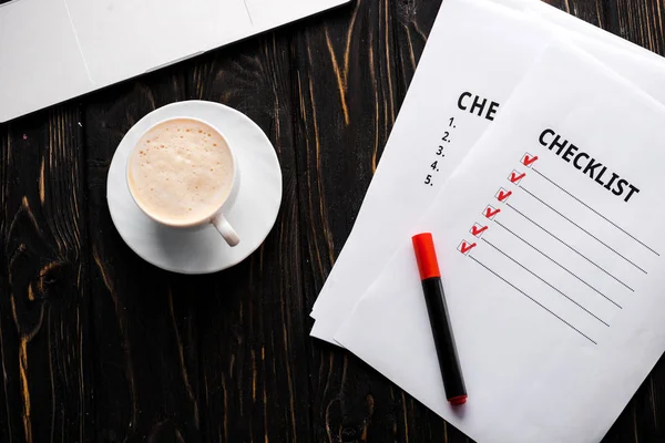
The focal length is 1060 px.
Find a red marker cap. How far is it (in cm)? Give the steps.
Pixel: (426, 256)
Edges: (420, 234), (431, 277)
Span in pixels = √((431 - 420)² + (277 - 234)²) = 44 px
Physical span ≈ 3.5 cm
Depth = focal length × physical span / span in pixels = 1060 × 3.5 / 44 = 84.3 cm
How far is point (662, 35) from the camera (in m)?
0.86
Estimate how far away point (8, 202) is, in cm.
85.5
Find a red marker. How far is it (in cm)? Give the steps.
Pixel: (439, 319)
Edges: (421, 235), (459, 403)
Span in pixels = √((459 - 421)² + (403 - 235)²) = 172 px
Physical span ≈ 13.3 cm
Depth = focal length × physical span / span in pixels = 1060 × 13.3 / 172 = 82.0 cm
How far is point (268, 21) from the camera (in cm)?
85.2
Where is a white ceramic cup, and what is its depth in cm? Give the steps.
Pixel: (215, 212)
Edges: (146, 130), (237, 243)
Span in pixels = √((237 - 146)² + (243 - 130)²) = 145 px
Physical span ≈ 10.7 cm
Depth = focal length × physical span / span in pixels = 1060 × 10.7 / 145 = 78.2 cm
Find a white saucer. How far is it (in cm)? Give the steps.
Pixel: (239, 214)
Edges: (131, 247), (270, 145)
Span in pixels = √((270 - 131)² + (247 - 145)²) = 172 px
Physical span ≈ 13.5 cm
Depth = focal length × physical span / span in pixels = 1060 × 13.5 / 172 = 83.2 cm
